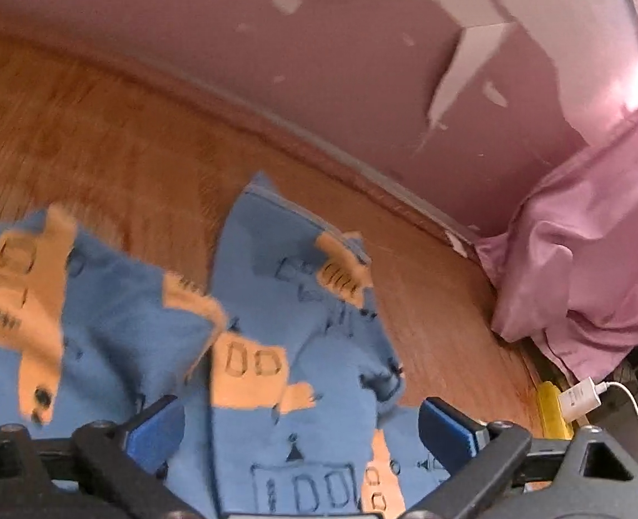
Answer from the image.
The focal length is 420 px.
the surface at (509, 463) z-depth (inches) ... 2.8
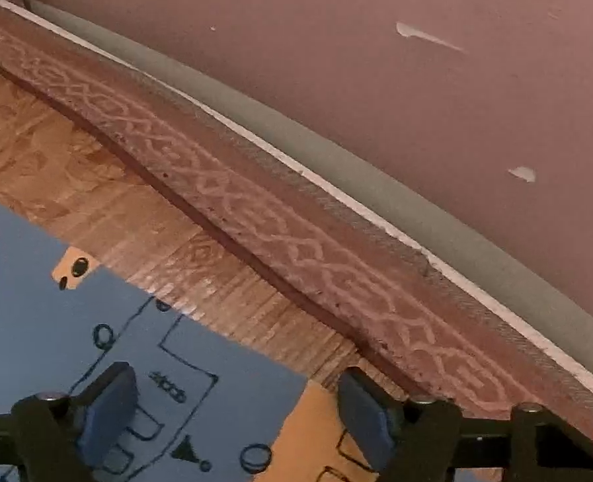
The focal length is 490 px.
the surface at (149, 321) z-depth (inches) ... 6.7
